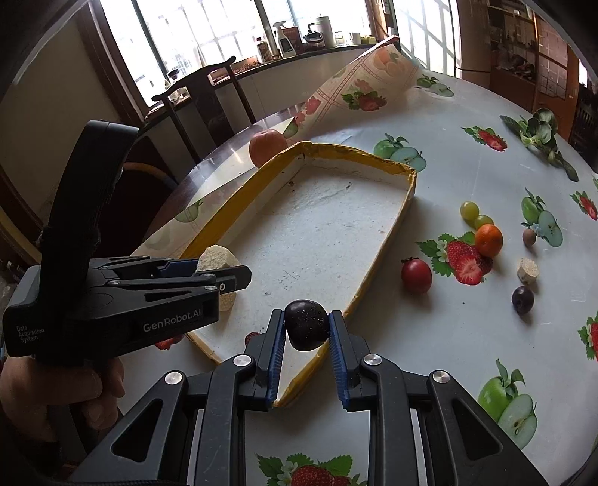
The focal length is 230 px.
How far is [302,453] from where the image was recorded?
0.138 meters

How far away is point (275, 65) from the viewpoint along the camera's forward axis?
0.934m

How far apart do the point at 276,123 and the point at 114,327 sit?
0.680 m

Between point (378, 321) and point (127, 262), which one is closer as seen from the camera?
point (127, 262)

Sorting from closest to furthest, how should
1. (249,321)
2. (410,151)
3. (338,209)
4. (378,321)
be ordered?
(378,321)
(249,321)
(338,209)
(410,151)

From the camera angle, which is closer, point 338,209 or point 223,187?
point 338,209

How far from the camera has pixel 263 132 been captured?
1.161ft

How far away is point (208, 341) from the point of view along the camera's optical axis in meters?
0.218

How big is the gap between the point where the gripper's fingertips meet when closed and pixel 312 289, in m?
0.100

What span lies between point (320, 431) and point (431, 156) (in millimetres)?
382

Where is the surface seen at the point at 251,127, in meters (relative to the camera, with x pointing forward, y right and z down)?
(0.632, -0.170, -0.412)

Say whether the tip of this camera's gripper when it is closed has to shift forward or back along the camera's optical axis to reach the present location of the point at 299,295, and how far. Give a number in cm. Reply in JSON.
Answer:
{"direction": "forward", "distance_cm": 9.9}

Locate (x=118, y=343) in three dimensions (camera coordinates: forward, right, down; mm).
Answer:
(67, -78, 36)

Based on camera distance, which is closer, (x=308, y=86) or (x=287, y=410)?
(x=287, y=410)

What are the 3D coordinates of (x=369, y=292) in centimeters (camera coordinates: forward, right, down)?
(21.6, 6.3, 3.4)

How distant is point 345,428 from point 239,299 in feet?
0.549

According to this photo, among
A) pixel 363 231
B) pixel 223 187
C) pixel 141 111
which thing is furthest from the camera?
pixel 141 111

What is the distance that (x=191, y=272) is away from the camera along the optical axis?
180 millimetres

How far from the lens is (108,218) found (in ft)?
3.097

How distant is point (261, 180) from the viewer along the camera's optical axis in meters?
0.300

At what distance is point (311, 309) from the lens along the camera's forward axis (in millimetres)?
115

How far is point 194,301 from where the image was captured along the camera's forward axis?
0.327 ft

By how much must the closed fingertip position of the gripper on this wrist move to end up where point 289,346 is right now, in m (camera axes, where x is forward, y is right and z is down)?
(0.069, -0.015, 0.044)

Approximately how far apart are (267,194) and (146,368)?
29.4 centimetres

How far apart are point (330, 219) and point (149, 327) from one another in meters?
0.236

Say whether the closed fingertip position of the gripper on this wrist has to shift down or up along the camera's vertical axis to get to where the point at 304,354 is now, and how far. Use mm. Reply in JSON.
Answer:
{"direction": "down", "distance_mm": 49}

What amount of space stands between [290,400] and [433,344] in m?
0.130
